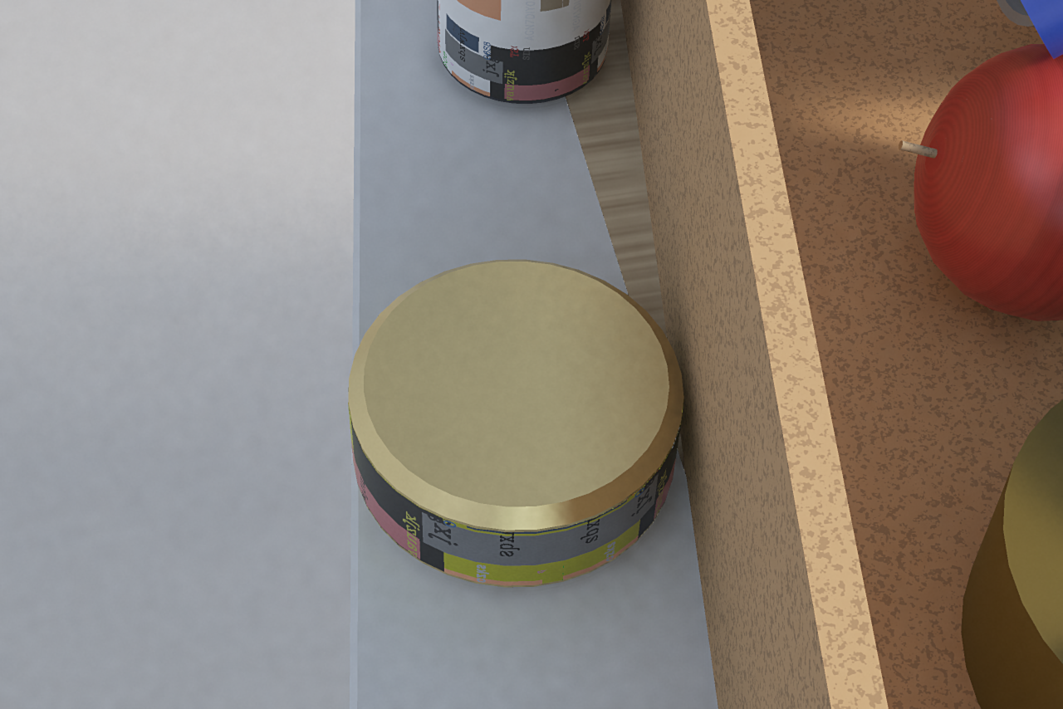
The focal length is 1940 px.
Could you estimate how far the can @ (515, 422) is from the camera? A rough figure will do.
19 in.
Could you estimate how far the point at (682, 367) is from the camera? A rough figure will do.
20 in.
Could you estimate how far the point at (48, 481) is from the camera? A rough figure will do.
48 in.
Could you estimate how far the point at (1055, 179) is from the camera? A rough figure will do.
19 in.
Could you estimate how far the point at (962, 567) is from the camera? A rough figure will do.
19 in.
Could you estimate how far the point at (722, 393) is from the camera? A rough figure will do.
18 in.
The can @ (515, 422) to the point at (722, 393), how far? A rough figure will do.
2 in.
